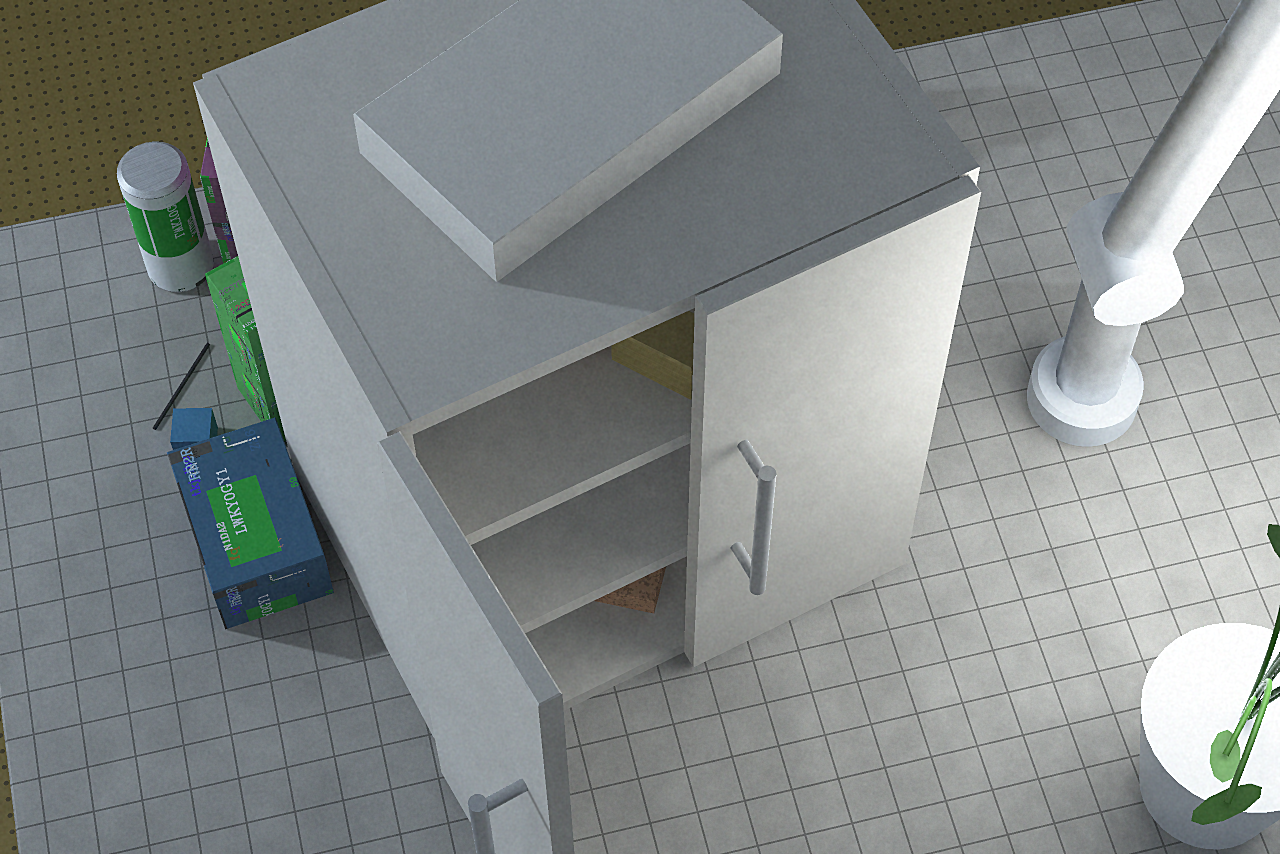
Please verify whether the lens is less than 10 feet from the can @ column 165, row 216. yes
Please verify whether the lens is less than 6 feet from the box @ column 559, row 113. yes
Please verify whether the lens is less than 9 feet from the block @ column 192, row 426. yes
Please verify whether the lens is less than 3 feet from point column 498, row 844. no
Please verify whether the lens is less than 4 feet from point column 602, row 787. no
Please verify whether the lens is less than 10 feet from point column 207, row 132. yes
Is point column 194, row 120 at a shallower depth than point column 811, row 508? no
